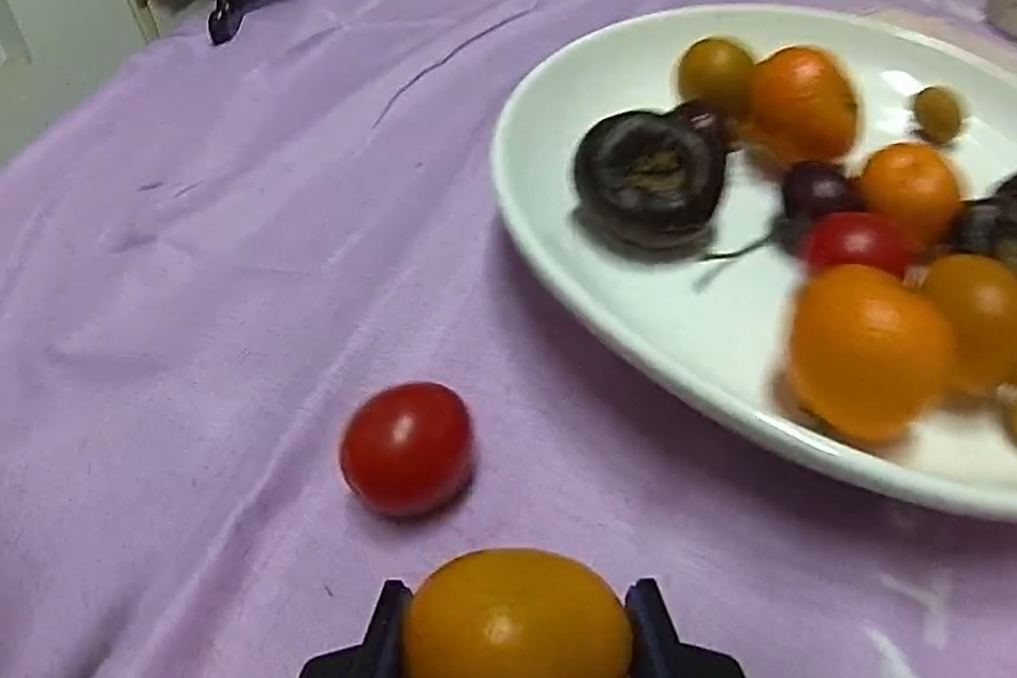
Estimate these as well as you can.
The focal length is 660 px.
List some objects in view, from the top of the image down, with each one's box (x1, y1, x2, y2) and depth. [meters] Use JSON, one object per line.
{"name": "dark purple grape", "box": [669, 100, 735, 152], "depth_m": 0.189}
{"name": "dark dried fruit", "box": [573, 110, 725, 250], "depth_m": 0.173}
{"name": "dark purple grape", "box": [781, 161, 864, 227], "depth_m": 0.169}
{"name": "dark dried fruit", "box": [944, 197, 1003, 254], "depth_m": 0.149}
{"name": "red cherry tomato", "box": [802, 212, 913, 279], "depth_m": 0.148}
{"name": "red cherry tomato", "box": [339, 383, 474, 518], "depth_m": 0.141}

